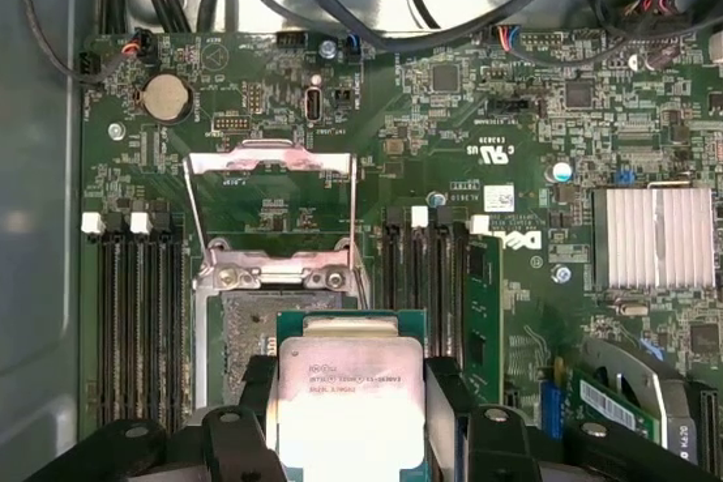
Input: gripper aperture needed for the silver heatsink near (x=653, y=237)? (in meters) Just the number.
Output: 0.048
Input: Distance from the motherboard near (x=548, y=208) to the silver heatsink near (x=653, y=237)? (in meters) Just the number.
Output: 0.042
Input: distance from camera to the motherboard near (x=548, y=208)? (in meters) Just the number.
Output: 0.224
